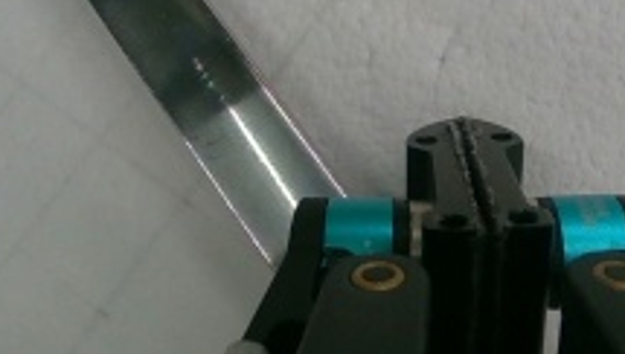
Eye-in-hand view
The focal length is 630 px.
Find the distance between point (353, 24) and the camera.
about 0.118 meters
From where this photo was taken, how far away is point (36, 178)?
about 0.122 meters
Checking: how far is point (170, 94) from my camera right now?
about 0.118 meters
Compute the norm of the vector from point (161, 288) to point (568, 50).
about 0.084 meters
